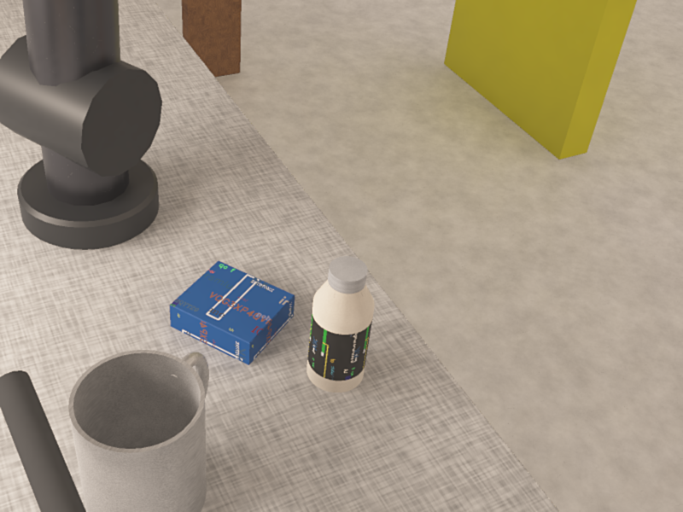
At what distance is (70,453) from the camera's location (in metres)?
0.641

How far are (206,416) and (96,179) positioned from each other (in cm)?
26.7

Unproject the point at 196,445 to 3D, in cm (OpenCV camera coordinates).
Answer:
(-9.6, 12.5, 55.9)

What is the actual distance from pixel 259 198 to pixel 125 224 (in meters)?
0.156

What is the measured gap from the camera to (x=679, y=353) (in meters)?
1.845

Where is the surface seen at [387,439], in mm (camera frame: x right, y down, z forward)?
(37, 148, 679)

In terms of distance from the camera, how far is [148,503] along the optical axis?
558 mm

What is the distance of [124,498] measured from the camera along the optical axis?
0.552 metres

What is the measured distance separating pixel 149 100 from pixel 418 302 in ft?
3.898

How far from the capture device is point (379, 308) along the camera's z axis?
31.34 inches

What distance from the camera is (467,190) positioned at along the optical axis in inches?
88.55

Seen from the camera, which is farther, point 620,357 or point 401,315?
point 620,357

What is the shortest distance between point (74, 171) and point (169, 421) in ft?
0.940

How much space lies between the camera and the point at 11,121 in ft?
2.546

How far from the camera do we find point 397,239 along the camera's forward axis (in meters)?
2.062

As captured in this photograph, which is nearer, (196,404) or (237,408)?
(196,404)

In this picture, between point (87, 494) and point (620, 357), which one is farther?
point (620, 357)
